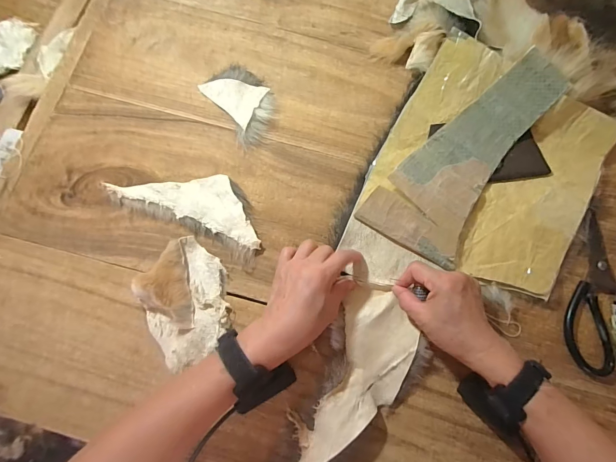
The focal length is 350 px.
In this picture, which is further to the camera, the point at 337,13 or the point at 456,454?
the point at 337,13

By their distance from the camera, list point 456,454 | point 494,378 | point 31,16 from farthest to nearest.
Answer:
point 31,16, point 456,454, point 494,378

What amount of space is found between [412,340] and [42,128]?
0.597 meters

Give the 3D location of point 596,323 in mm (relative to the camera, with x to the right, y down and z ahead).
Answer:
(366, 117, 400)

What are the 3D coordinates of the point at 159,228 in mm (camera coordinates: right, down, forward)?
(-198, -4, 493)

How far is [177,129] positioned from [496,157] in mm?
455

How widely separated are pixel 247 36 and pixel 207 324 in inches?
16.99

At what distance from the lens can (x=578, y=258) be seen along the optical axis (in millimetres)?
420

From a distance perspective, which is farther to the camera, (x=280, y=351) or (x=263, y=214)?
(x=263, y=214)

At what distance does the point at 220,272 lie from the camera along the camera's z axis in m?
0.467

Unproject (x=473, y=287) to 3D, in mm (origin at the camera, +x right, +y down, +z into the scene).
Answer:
(192, 65, 380)

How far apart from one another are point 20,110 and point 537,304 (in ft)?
2.652

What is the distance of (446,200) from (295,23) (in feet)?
1.193

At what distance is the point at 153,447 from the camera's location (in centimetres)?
32.0

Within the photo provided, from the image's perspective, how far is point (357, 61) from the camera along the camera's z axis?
0.524 m

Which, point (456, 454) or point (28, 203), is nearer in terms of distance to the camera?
point (456, 454)

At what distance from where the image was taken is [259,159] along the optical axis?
0.505m

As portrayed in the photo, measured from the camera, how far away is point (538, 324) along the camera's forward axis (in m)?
0.412

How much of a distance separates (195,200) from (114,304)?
168 millimetres

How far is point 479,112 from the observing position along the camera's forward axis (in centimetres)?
46.1

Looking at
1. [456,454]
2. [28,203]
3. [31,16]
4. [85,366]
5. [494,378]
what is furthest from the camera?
[31,16]

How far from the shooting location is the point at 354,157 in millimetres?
491

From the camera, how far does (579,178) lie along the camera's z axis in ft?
1.423
